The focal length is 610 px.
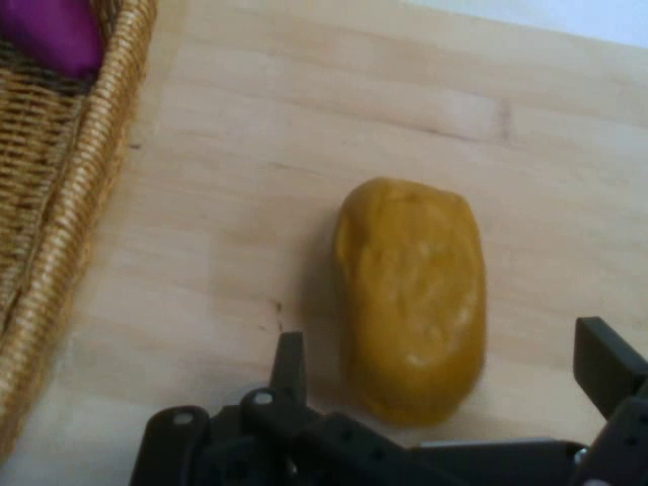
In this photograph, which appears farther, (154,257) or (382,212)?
(154,257)

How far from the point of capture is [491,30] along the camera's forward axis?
30.3 centimetres

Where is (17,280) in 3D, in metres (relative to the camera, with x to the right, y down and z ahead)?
(-0.121, 0.015, 0.245)

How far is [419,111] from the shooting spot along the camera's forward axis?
0.285 m

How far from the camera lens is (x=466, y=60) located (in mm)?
296

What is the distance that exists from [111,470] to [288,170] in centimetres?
13.9

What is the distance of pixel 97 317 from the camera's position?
246 mm

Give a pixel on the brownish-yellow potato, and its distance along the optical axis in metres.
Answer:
[414, 293], 0.206 metres

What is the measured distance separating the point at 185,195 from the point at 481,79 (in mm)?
149

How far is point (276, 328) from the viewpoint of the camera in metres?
0.248

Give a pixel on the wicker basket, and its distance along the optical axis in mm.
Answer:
(61, 223), 191 mm

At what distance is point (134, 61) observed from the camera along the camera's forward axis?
224 mm

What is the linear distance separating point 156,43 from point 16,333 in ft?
0.540

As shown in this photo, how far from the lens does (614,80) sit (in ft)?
0.971

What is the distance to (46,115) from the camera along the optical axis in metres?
0.271

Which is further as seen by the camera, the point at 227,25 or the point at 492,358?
the point at 227,25

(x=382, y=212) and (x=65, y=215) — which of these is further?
(x=382, y=212)

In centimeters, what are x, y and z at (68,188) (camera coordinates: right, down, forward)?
(-8.1, -1.7, 19.4)

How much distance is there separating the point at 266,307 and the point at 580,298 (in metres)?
0.131
